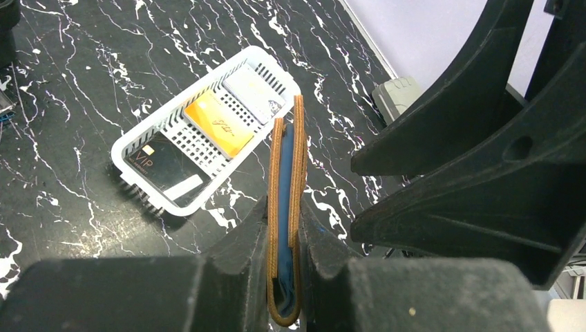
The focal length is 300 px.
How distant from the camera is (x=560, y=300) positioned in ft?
2.298

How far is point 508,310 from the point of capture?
30 millimetres

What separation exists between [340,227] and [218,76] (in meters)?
0.283

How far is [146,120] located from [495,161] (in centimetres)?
31.9

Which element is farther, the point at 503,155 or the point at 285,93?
the point at 285,93

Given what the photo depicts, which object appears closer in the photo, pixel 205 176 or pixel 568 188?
pixel 568 188

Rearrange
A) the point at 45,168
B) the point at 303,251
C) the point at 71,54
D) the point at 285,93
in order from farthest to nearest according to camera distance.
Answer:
the point at 285,93 > the point at 71,54 > the point at 45,168 > the point at 303,251

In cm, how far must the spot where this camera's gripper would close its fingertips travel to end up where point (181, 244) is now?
23.2

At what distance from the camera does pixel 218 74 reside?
39.1 centimetres

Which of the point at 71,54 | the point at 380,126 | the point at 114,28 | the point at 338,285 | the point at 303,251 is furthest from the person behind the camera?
the point at 380,126

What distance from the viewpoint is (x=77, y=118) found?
325 mm

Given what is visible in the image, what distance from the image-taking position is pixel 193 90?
0.364 metres

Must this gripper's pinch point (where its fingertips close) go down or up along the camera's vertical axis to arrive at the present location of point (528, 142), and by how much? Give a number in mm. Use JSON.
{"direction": "up", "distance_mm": 26}

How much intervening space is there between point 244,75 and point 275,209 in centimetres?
38.3

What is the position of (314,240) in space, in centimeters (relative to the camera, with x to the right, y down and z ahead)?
(0.8, 2.2, 9.0)

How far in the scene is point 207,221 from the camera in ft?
1.184

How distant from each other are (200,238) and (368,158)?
0.242 metres

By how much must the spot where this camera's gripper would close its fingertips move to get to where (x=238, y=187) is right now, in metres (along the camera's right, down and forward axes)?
(-0.063, 0.007, 0.248)

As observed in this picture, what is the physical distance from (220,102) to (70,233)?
0.228 meters

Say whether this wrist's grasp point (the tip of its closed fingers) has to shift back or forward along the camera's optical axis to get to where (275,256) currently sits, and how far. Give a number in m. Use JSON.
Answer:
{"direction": "back", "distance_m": 0.050}

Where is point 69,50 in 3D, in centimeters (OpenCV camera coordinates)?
(-25.5, -13.9, 34.4)

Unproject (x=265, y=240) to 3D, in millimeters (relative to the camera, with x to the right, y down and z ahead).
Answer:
(-7, 23, 95)

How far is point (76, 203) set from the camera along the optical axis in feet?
0.978

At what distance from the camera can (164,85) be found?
0.392 m

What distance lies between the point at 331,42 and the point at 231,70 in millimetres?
281

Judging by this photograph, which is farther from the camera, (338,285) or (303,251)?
(303,251)

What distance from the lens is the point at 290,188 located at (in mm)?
104
